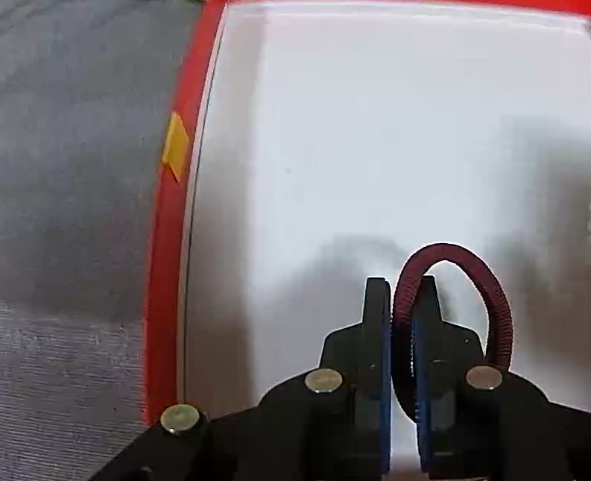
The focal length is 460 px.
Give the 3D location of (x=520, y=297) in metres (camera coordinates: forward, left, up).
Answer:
(0.156, -0.083, -0.024)

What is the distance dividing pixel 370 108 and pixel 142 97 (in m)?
0.116

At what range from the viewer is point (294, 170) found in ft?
0.619

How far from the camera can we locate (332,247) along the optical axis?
0.170 metres

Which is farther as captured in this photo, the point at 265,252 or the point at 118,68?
the point at 118,68

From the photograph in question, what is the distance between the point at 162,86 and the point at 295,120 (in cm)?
7.8

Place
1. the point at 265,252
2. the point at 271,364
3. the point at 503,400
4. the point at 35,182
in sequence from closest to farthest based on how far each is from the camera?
1. the point at 503,400
2. the point at 271,364
3. the point at 265,252
4. the point at 35,182

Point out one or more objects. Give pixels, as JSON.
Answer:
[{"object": "dark red bangle", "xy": [485, 294]}]

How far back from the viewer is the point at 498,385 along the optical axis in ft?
0.239

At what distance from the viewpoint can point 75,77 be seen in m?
0.225

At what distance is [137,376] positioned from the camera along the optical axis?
15.2 centimetres

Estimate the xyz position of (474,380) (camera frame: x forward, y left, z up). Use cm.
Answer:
(7.5, -3.0, -2.6)

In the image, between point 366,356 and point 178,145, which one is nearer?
point 366,356

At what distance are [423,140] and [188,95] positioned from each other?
105mm

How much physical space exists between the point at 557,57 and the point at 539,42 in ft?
0.051

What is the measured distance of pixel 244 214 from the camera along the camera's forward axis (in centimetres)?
17.8

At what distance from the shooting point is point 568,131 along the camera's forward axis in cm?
19.9

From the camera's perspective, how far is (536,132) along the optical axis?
0.198m
